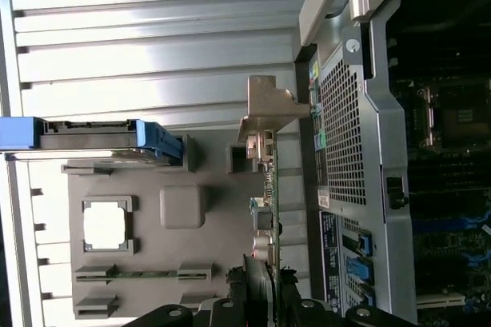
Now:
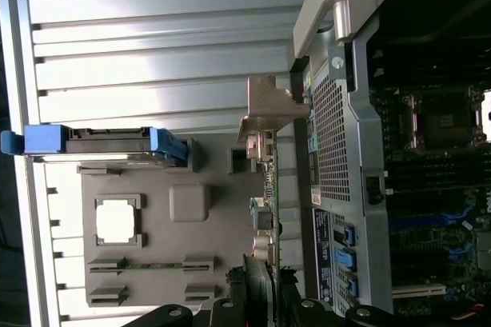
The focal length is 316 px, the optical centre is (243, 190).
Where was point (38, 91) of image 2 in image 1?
[21, 84]
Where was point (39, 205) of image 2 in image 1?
[22, 208]
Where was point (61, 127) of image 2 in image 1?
[34, 119]
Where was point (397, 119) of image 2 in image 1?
[411, 114]
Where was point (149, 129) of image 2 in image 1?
[135, 121]
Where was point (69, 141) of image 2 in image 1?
[43, 136]
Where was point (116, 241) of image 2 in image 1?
[105, 247]
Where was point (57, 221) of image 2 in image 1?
[43, 225]
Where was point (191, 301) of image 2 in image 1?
hidden
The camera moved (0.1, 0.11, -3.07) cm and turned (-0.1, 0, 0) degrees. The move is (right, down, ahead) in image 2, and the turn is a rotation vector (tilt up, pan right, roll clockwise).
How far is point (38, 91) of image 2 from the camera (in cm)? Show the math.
In image 1: (21, 84)
Lens distortion: small
Without the rotation = (21, 84) rotated by (0.1, 0, 0) degrees = (21, 83)
Disparity in x = 21 - 38 = -17 px
Pixels from centre = 21 - 243 = -222 px
Depth = (focal length * move right - pixels from centre * move ahead) / disparity = (316 * 0.1 - (-222) * (-3.07)) / (-17) = (31.6 - 681.54) / (-17) = -649.94 / (-17) = 38.2 cm
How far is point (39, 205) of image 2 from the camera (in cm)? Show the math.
In image 1: (22, 208)
Lens distortion: small
Without the rotation = (22, 208) rotated by (0.1, 0, 0) degrees = (22, 207)
Disparity in x = 22 - 39 = -17 px
Pixels from centre = 22 - 243 = -221 px
Depth = (focal length * move right - pixels from centre * move ahead) / disparity = (316 * 0.1 - (-221) * (-3.07)) / (-17) = (31.6 - 678.47) / (-17) = -646.87 / (-17) = 38.1 cm
